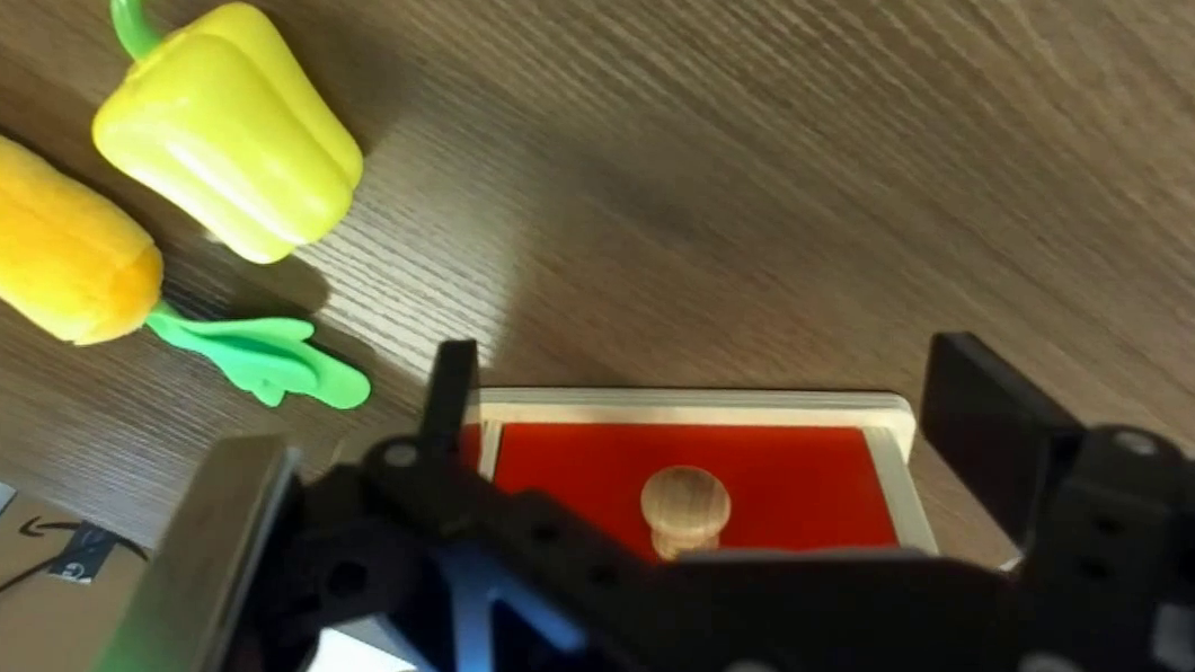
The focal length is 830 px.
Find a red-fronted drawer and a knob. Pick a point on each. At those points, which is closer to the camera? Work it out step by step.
Red-fronted drawer: at (787, 485), depth: about 22.8 cm
Knob: at (685, 502), depth: about 20.5 cm
Comparison: 20.5 < 22.8
Closer: knob
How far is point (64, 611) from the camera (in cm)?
123.1
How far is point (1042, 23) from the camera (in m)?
0.198
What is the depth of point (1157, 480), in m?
0.108
